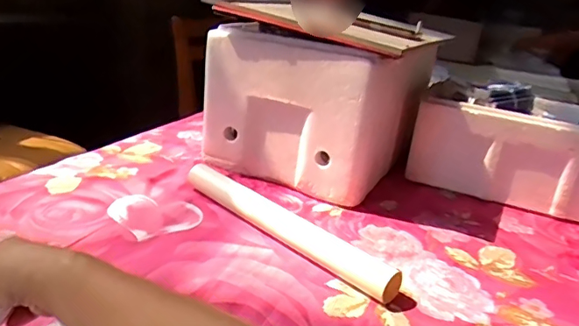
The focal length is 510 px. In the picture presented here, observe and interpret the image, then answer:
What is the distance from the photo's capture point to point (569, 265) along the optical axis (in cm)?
69.8

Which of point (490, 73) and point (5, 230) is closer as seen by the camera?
point (5, 230)

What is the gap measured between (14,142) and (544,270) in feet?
4.034

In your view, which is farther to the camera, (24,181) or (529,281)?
(24,181)

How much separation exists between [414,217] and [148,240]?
0.385 meters

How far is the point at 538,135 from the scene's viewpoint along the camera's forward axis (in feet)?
2.629

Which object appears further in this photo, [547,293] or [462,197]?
[462,197]

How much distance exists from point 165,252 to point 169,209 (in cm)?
11.1

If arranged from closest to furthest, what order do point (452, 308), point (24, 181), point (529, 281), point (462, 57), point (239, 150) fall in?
point (452, 308), point (529, 281), point (24, 181), point (239, 150), point (462, 57)

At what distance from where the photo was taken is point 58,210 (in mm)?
655

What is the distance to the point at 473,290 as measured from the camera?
607 mm

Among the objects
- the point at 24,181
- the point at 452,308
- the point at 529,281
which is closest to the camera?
the point at 452,308

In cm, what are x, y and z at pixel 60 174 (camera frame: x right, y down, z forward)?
(-33.7, 1.7, 74.8)

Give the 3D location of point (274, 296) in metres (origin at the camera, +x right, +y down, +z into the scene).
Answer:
(-0.016, 0.143, 0.545)

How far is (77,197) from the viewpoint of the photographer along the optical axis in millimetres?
692

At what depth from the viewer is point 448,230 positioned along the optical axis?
74.0 centimetres

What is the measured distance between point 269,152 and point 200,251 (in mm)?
247

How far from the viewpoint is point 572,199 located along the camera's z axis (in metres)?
0.845

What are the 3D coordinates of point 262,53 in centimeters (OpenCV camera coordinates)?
(-4.0, -16.1, 75.5)

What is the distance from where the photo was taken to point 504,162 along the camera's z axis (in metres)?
0.824

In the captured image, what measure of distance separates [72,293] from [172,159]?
1.795ft

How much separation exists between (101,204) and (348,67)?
15.17 inches

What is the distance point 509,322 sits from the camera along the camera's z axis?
558mm
